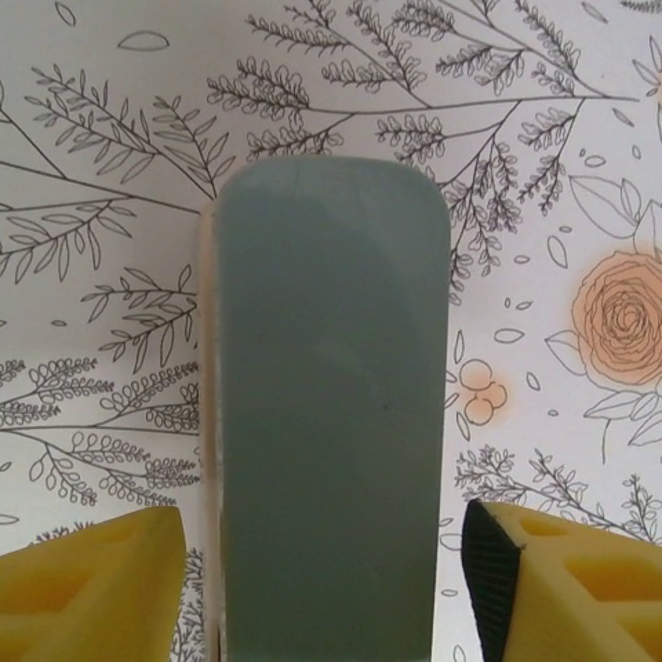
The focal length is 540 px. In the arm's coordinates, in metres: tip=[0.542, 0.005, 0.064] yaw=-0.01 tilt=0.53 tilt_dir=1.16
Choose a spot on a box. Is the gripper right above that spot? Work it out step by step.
Box: at (328, 414)
Where the gripper would land: (328, 528)
Gap right in the picture ≈ -0.005 m
Gap up in the picture ≈ 0.023 m
Picture right, in the arm's axes = (cos(yaw), sin(yaw)) = (cos(-0.01), sin(-0.01)) = (1.000, -0.010)
Picture up, in the arm's axes = (-sin(yaw), cos(yaw)) = (0.010, 1.000)
Move = gap right × picture right + gap up × picture up = -0.005 × (1.000, -0.010) + 0.023 × (0.010, 1.000) = (-0.005, 0.023) m
Target = tip + move = (0.542, 0.005) + (-0.005, 0.023) = (0.537, 0.028) m
Length of the move = √((-0.005)² + 0.023²) = 0.024 m
Lined up (within 0.02 m)? 0.024 ≥ 0.02, so no
